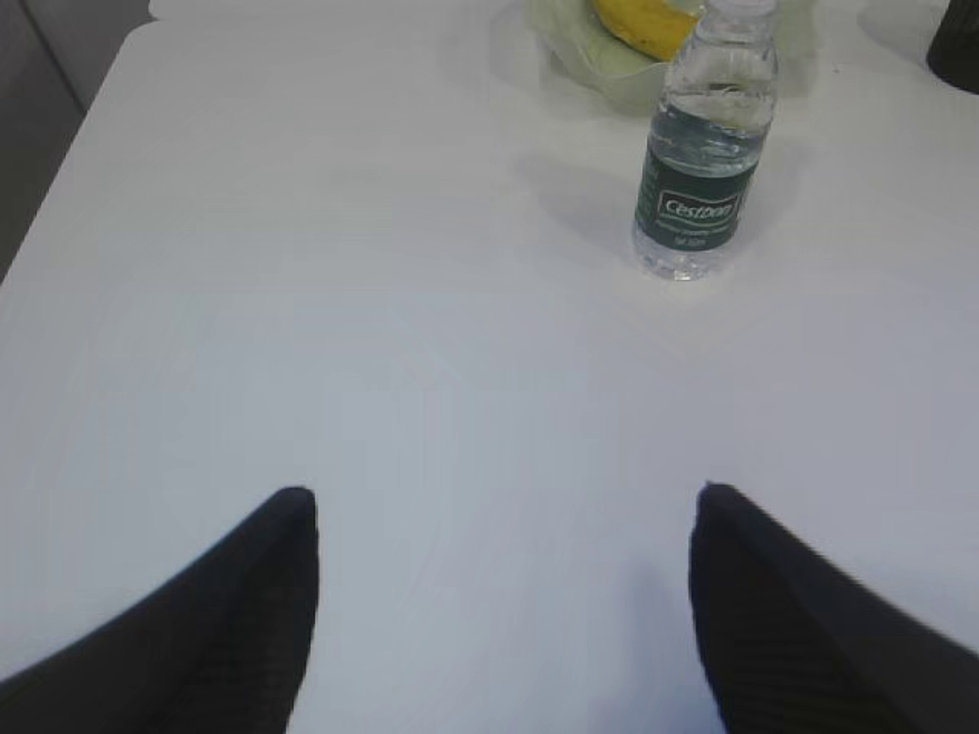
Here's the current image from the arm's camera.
TCP delta to the bottle at pixel (712,121): right 103 mm / up 41 mm / forward 277 mm
